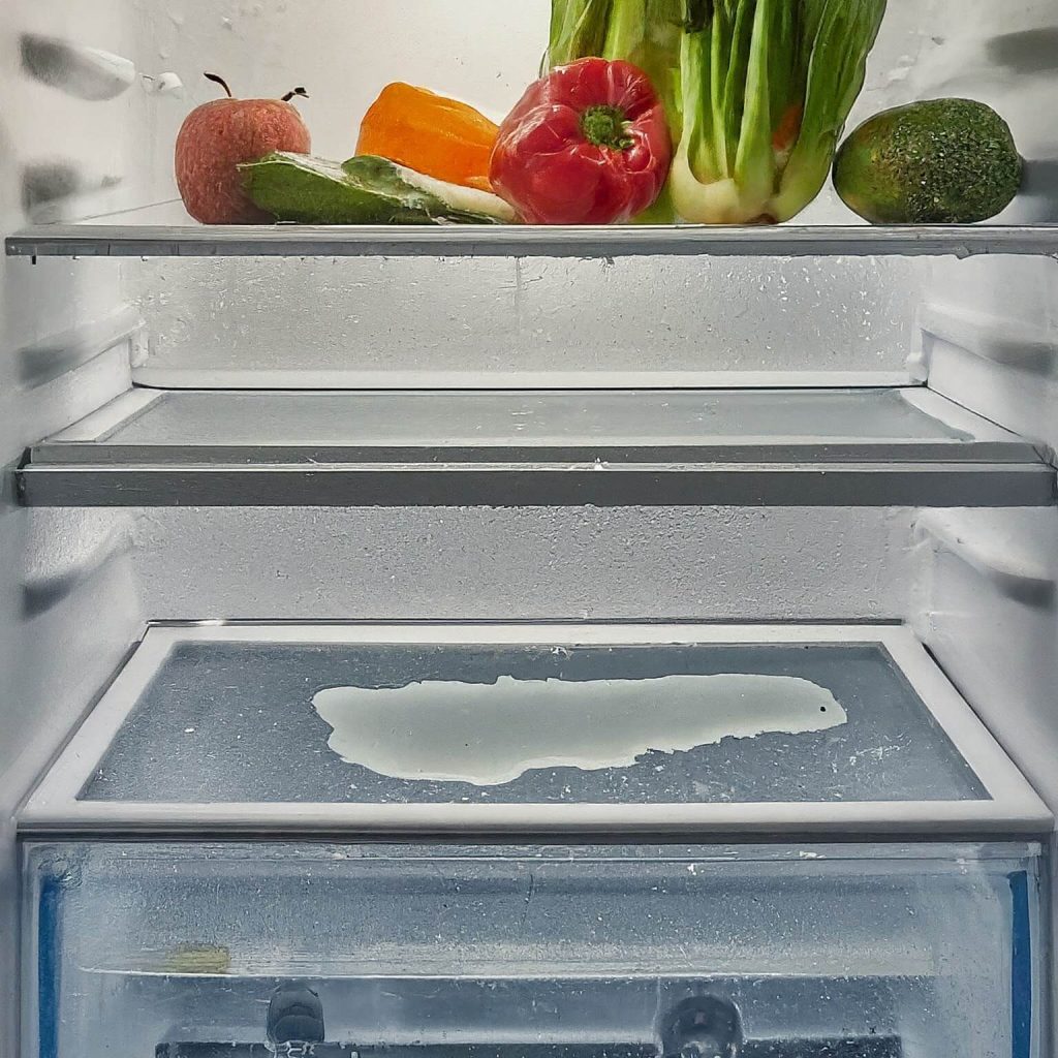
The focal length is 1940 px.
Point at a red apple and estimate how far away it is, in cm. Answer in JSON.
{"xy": [231, 148], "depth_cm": 97.9}
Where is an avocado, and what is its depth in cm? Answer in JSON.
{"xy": [929, 165], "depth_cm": 93.8}
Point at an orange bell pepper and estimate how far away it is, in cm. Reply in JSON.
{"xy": [430, 135], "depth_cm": 104.9}
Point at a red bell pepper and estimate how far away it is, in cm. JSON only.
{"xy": [584, 147], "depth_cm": 96.4}
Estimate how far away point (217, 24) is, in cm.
116.3
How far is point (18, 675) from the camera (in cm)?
97.5
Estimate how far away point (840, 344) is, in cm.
120.8
